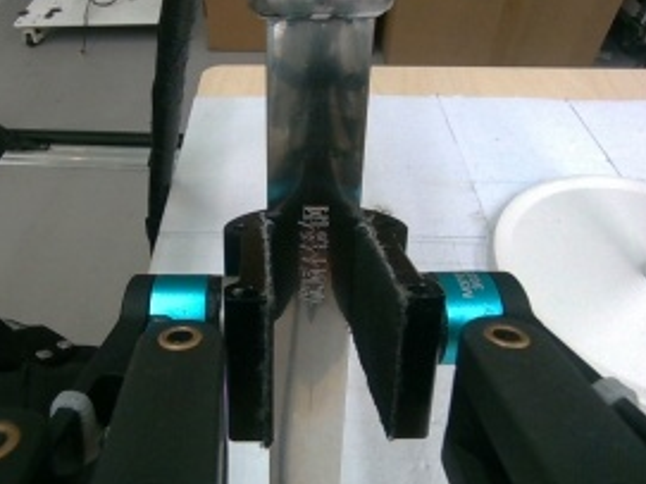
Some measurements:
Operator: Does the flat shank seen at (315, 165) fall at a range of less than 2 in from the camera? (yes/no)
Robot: no
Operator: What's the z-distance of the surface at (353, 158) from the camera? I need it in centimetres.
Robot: 10.4 cm
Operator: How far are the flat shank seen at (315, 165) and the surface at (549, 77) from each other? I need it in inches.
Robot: 23.0 in
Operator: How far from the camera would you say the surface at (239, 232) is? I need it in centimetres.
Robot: 9.6 cm
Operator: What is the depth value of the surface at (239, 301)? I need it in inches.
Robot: 3.0 in
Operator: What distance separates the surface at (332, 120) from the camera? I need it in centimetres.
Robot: 9.7 cm
